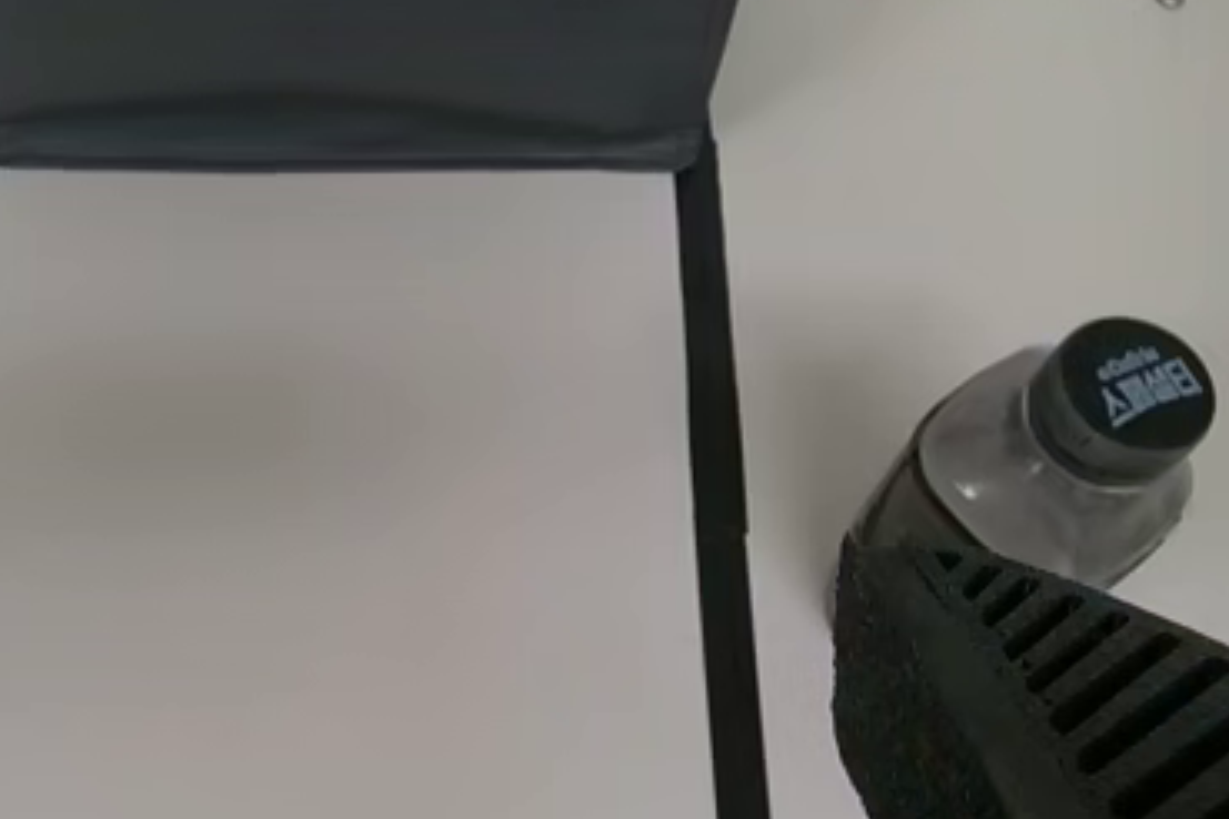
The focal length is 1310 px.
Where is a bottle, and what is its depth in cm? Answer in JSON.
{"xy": [1057, 467], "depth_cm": 31.8}
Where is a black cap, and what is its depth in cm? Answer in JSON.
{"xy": [1124, 401], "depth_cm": 31.0}
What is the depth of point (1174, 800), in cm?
7.9
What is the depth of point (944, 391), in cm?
49.9
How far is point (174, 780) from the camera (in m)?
0.424
